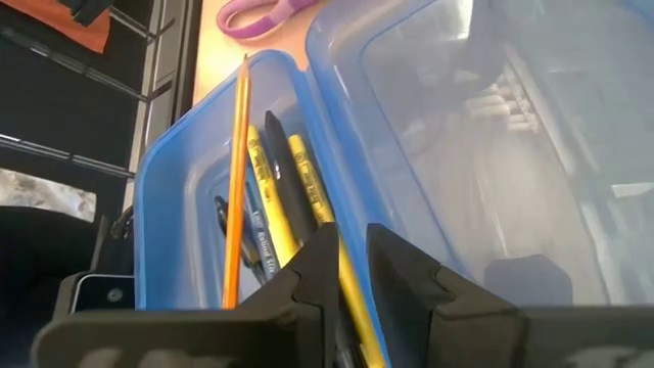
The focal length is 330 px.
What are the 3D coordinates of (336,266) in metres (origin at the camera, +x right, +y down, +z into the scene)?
(0.002, 0.018, 0.073)

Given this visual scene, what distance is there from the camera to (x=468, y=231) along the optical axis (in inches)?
5.20

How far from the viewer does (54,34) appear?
73.99 inches

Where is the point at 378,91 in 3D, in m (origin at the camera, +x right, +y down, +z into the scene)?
(0.027, -0.050, 0.176)

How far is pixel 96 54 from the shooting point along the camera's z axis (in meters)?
2.02

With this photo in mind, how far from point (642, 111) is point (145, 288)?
0.795 ft

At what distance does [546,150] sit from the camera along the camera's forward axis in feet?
0.41

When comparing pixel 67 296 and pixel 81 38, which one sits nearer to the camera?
pixel 67 296

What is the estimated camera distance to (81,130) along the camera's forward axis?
72.08 inches

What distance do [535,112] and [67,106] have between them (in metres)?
2.31

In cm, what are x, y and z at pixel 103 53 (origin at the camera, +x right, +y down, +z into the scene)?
(-141.4, -82.8, 205.7)

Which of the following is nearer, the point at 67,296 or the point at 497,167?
the point at 497,167

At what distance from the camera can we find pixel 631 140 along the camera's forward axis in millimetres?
110

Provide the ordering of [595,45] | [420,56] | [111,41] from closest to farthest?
[595,45]
[420,56]
[111,41]

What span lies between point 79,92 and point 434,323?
2400 millimetres

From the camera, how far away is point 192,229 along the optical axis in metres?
0.23

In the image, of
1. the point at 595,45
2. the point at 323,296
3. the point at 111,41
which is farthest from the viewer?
the point at 111,41

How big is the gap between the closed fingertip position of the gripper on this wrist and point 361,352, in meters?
0.05

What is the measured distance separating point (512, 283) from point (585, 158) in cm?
5.2

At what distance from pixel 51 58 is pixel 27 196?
0.82 m

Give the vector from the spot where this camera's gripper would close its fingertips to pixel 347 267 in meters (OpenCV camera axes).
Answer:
(-0.002, 0.016, 0.028)

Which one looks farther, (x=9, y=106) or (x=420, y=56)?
(x=9, y=106)

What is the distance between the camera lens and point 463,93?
0.487 feet

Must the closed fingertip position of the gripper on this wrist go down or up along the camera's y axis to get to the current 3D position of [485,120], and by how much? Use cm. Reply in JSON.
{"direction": "up", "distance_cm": 4.6}

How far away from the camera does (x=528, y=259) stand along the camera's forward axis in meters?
0.12

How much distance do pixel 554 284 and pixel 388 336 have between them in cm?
6.9

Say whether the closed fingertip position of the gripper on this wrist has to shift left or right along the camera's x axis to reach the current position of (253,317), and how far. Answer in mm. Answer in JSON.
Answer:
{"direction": "left", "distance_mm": 18}
